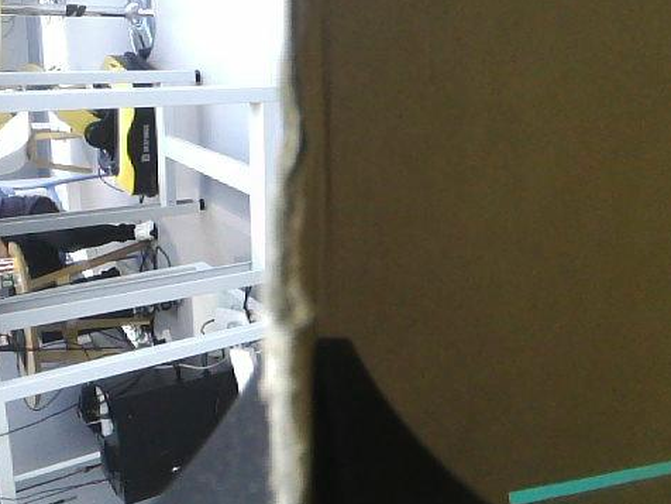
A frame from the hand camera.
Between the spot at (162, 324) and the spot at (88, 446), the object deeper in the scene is the spot at (162, 324).
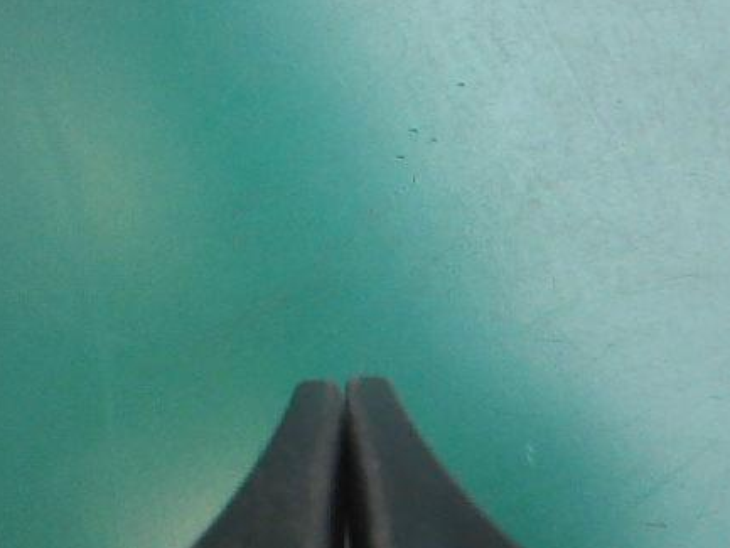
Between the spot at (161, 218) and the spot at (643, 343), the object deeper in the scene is the spot at (161, 218).
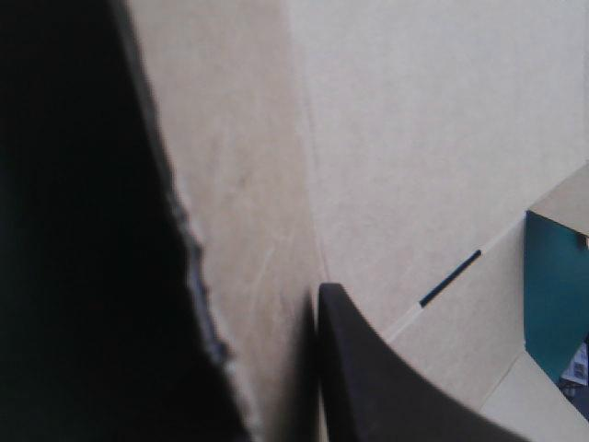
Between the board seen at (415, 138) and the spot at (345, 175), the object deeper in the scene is the board seen at (415, 138).
